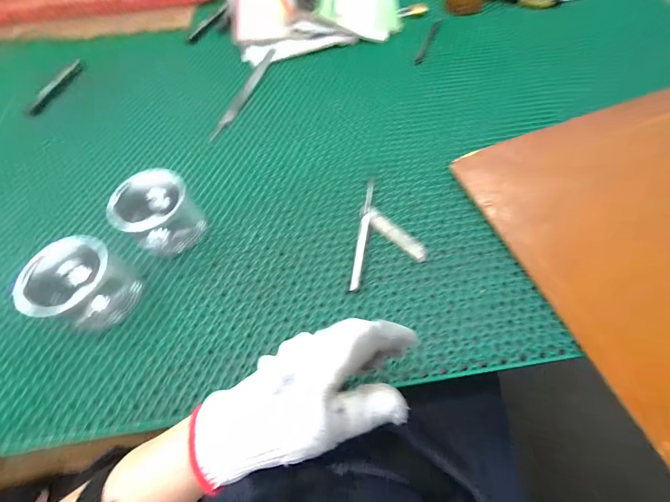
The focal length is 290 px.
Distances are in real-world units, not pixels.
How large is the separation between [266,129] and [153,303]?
295 millimetres

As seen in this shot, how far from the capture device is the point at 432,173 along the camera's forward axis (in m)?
0.403

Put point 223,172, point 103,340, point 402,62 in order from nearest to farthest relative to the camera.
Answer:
point 103,340 < point 223,172 < point 402,62

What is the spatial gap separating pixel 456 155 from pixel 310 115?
0.235 meters

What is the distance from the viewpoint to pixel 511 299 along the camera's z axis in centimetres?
31.9

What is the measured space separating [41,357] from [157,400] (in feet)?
0.475

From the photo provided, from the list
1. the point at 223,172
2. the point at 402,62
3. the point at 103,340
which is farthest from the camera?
the point at 402,62

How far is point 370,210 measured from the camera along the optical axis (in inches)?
14.64

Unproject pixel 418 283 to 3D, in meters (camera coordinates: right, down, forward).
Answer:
(0.097, 0.038, 0.333)

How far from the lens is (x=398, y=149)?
42.7 cm

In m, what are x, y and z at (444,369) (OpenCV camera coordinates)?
(0.111, 0.120, 0.292)

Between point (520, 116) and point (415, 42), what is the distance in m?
0.244

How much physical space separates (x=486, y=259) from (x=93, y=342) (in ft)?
1.478

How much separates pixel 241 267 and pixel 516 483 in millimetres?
488

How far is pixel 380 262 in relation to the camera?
346 mm

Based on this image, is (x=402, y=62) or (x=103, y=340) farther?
(x=402, y=62)

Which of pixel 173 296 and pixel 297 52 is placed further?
pixel 297 52

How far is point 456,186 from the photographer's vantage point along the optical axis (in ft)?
1.276

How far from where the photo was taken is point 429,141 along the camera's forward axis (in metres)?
0.431

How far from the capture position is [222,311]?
1.072 ft

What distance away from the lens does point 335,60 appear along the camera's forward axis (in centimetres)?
52.1

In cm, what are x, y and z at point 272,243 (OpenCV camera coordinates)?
(-7.8, -0.9, 36.1)

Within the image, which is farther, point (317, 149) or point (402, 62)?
point (402, 62)
